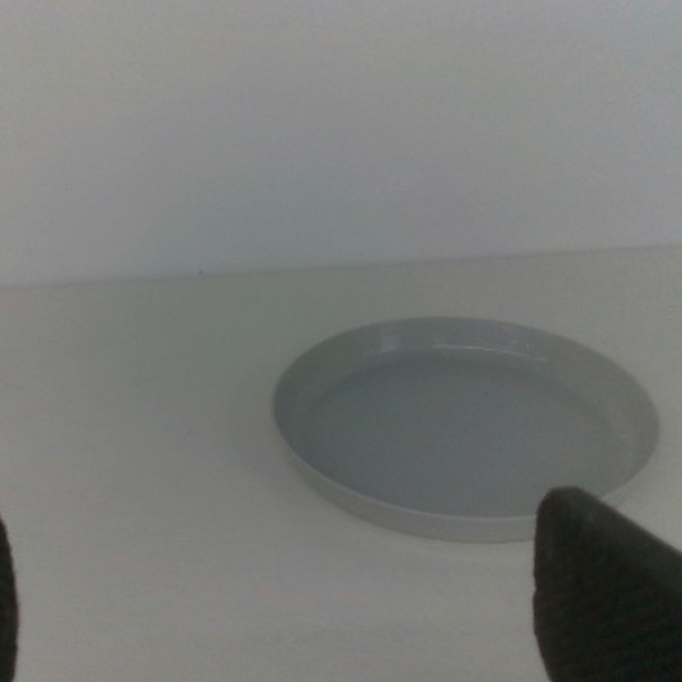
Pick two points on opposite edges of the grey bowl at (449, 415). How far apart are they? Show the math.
Physical size ≈ 18.2 cm
Opposite edges: (279, 430), (656, 430)
Size in pixels = 656 − 279 = 377 px
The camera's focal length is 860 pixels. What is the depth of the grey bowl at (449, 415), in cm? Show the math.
Depth = focal length × physical size ÷ size in pixels = 860 × 18.2 ÷ 377 = 41.5 cm
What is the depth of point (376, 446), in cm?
43.1
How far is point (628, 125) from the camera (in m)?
0.595
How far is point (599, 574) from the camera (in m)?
0.098
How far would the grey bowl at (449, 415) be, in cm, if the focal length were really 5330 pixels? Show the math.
Depth = focal length × physical size ÷ size in pixels = 5330 × 18.2 ÷ 377 = 257.3 cm
